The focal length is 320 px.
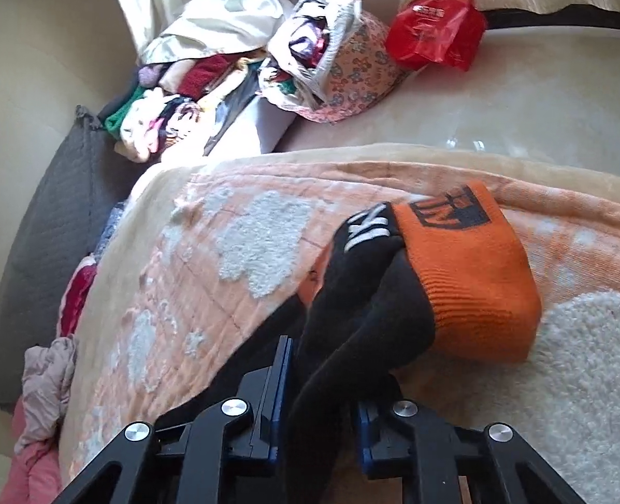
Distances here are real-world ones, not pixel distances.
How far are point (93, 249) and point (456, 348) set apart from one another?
201.9cm

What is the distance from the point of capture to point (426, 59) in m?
0.91

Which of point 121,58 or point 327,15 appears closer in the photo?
point 327,15

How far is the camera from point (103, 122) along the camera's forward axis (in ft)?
4.29

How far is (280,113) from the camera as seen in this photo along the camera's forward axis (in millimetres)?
1408

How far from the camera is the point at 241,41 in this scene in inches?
49.16

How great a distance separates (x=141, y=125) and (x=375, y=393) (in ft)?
5.16

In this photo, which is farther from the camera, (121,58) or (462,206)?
(121,58)

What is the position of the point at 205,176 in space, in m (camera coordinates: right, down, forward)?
(-0.182, -0.134, 0.526)

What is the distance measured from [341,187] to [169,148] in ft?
4.34

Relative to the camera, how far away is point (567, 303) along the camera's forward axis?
3.56 inches

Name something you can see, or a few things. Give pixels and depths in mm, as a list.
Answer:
- black sleeve (352, 312): 100 mm

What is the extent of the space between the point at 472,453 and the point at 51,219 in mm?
2138

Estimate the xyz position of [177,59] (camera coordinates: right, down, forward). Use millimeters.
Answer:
(-634, -926, 1230)

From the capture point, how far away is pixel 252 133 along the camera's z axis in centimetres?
138.3

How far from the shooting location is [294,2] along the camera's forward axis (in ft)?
3.98

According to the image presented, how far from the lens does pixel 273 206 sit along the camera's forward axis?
28.2 centimetres

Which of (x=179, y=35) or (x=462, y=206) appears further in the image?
(x=179, y=35)
